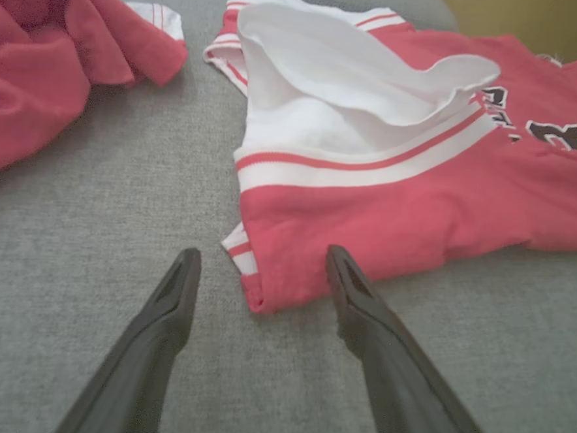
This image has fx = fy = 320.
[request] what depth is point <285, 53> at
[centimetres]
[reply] Looking through the camera, point <285, 53> is about 14.7cm away.
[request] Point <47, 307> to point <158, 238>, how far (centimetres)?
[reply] The actual distance between point <47, 307> and point <158, 238> is close to 4.1cm.
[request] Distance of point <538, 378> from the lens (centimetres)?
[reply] Judging by eye, point <538, 378> is 12.7cm from the camera.
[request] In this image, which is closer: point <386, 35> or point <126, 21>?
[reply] Of the two, point <386, 35> and point <126, 21>, the one nearest the camera is point <126, 21>.
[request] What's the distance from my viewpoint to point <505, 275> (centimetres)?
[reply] The estimated depth of point <505, 275> from the camera is 15.0cm.
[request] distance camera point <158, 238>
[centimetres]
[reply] The estimated depth of point <158, 238> from the camera is 11.5cm.
